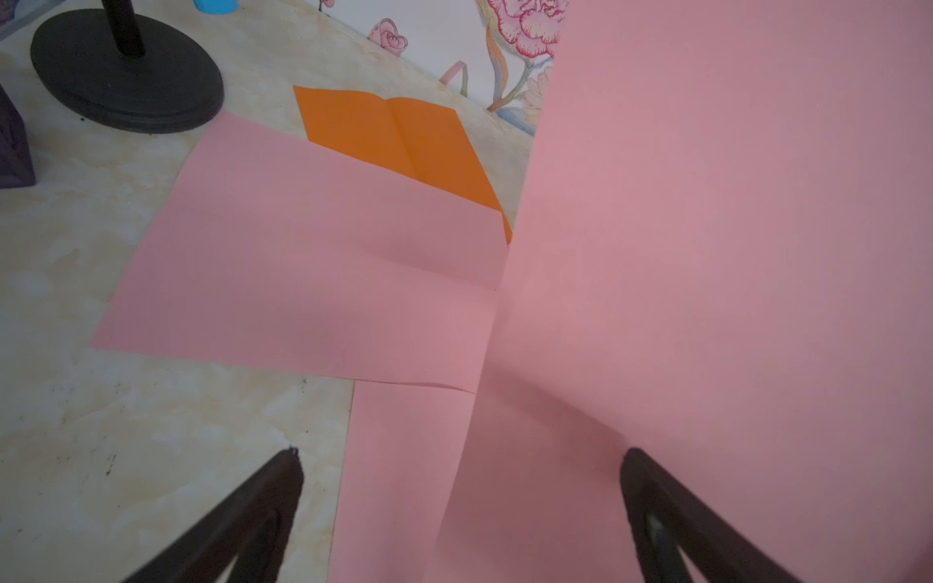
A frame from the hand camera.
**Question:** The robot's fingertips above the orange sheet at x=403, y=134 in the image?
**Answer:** No.

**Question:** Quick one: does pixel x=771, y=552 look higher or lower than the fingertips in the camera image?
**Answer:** Lower.

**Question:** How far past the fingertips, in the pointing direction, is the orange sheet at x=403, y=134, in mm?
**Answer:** 357 mm.

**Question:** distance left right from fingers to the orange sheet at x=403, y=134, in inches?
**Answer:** Left 2.7 in.

